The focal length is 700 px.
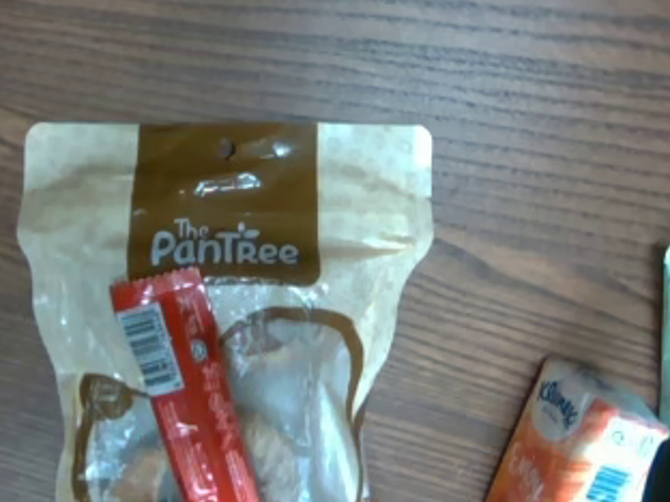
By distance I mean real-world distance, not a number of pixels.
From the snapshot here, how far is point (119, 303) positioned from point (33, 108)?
85 millimetres

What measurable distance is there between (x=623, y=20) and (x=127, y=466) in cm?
25.7

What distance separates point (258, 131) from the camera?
0.266 metres

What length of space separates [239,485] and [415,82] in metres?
0.166

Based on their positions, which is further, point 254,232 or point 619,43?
point 619,43

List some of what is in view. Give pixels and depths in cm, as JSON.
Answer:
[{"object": "pouch", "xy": [228, 211], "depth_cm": 25.6}, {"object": "stick", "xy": [196, 425], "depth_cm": 25.1}]

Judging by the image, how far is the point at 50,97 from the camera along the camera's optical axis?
25.8cm

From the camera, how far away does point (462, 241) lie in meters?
0.286

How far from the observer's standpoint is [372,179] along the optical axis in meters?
0.269

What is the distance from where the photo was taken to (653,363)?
0.304m

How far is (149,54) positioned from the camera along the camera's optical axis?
0.850 ft

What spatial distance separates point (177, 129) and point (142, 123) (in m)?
0.014

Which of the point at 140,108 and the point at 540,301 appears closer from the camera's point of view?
the point at 140,108

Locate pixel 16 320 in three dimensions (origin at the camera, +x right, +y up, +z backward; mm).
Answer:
(-129, -28, -272)

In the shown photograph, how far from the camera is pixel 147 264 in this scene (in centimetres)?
24.6

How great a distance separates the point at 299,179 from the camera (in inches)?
10.38

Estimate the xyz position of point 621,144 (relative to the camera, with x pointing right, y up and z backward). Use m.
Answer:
(0.112, 0.042, -0.285)

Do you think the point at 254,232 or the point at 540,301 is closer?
the point at 254,232
